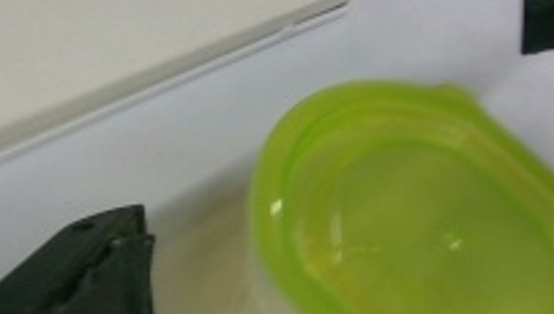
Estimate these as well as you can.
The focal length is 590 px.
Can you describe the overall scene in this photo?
A rounded container with a bright lime-green top sits on a pale surface at the lower right. Dark gripper parts show at the lower left and upper right edges, and a flat cream-coloured panel or object fills the upper left. The picture is rather blurry.
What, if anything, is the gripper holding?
Nothing, as far as can be seen
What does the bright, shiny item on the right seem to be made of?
It seems to be made of plastic.
Compute the norm of the vector from the surface at <533, 244> to the container located at <438, 263>. No need to be exact.
3 cm.
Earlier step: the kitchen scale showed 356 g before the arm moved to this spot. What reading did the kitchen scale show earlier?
356 g
How much distance separates the camera from the surface at <293, 129>? No need to be exact.
15 cm.
What depth would a depth sensor at the camera report for the container located at <438, 263>? No need to be exact.
14 cm.
For this image, determine the depth of the surface at <331, 279>. No need to be exact.
13 cm.
